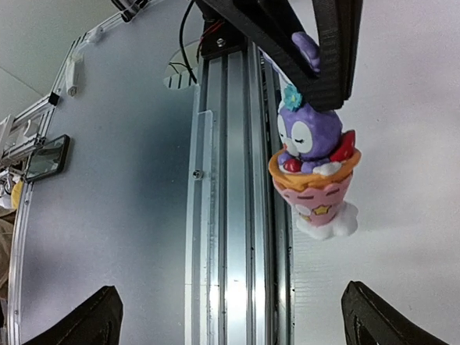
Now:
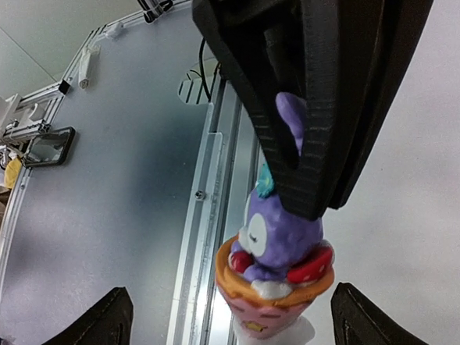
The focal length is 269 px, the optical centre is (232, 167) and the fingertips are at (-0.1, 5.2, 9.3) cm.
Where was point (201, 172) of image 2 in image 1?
[196, 152]
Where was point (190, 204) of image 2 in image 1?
[190, 184]
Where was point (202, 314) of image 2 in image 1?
[216, 296]
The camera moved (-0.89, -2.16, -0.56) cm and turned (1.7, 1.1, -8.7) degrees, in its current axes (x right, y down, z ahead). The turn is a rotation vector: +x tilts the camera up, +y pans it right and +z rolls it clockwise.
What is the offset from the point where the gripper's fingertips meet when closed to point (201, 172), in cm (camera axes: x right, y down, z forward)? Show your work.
Same point in image 1: (196, 152)
Lens distortion: small
With the camera's turn undone = (196, 152) rotated by (-1.7, -1.1, 8.7) degrees = (193, 154)
Shift in y = 154 - 172 = -18 px
Pixels from centre = 154 - 167 = -13 px
Depth = (focal length * move down - pixels from centre * move ahead) / shift = (269 * (-2.16) - (-13) * (-0.56)) / (-18) = (-581.04 - 7.28) / (-18) = -588.32 / (-18) = 32.7 cm
Right of the camera = (x - centre x) * depth / focal length = (201 - 232) * 32.7 / 269 = -3.8 cm
Down from the camera = (y - centre y) * depth / focal length = (172 - 167) * 32.7 / 269 = 0.6 cm
From the fingertips = (right, down, depth) - fingertips = (-3.8, 0.6, 32.7) - (-0.1, 5.2, 9.3) = (-3.7, -4.6, 23.4) cm
Is that point where the fingertips would close? no
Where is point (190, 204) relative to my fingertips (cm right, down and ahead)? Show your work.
Same point in image 1: (190, 184)
Lens distortion: small
With the camera's turn undone = (190, 184) rotated by (-1.7, -1.1, 8.7) degrees = (182, 185)
Shift in y = 185 - 204 = -19 px
Pixels from centre = 185 - 167 = 18 px
Depth = (focal length * move down - pixels from centre * move ahead) / shift = (269 * (-2.16) - 18 * (-0.56)) / (-19) = (-581.04 - (-10.08)) / (-19) = -570.96 / (-19) = 30.1 cm
Right of the camera = (x - centre x) * depth / focal length = (190 - 232) * 30.1 / 269 = -4.7 cm
Down from the camera = (y - centre y) * depth / focal length = (204 - 167) * 30.1 / 269 = 4.1 cm
From the fingertips = (right, down, depth) - fingertips = (-4.7, 4.1, 30.1) - (-0.1, 5.2, 9.3) = (-4.6, -1.1, 20.8) cm
Is that point where the fingertips would close? no
